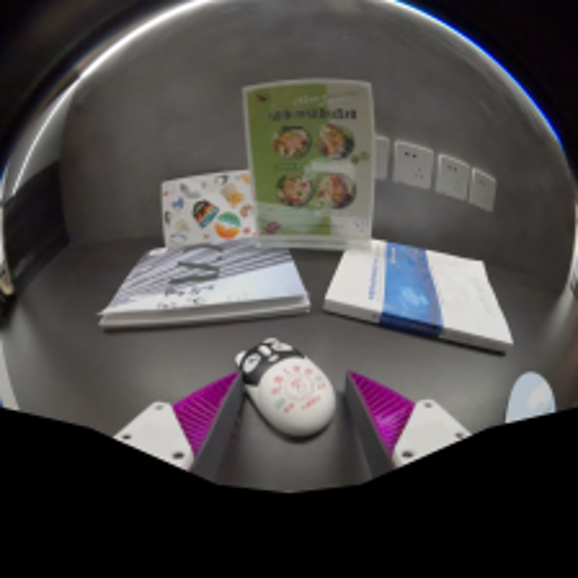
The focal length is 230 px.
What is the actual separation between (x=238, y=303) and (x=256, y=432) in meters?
0.150

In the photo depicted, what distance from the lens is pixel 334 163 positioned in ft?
1.059

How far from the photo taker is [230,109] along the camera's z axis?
0.338m

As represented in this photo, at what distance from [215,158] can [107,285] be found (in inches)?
13.42

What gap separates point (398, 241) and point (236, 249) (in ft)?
1.131

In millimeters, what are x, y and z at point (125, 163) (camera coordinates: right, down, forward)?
(-437, -331, 402)

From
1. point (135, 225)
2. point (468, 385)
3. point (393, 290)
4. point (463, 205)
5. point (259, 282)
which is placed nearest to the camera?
point (468, 385)

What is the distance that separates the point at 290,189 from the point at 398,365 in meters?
0.312

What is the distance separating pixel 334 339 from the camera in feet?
0.812

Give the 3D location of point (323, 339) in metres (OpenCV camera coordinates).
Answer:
(0.039, 0.057, 0.247)

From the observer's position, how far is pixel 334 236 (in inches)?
15.48

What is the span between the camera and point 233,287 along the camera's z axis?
0.303 meters

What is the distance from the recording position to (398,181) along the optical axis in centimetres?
38.0

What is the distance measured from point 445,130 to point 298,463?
0.588 metres

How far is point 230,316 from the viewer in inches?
10.44

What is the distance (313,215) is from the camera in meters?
0.378

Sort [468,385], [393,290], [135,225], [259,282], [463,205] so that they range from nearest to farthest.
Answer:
1. [468,385]
2. [393,290]
3. [259,282]
4. [463,205]
5. [135,225]

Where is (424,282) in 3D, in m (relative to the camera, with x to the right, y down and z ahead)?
(0.206, -0.009, 0.300)

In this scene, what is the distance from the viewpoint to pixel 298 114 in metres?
0.282

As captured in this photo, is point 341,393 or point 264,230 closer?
point 341,393

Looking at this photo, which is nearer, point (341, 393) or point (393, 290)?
point (341, 393)

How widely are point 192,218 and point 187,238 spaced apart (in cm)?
4.5

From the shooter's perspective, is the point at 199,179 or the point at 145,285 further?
the point at 199,179
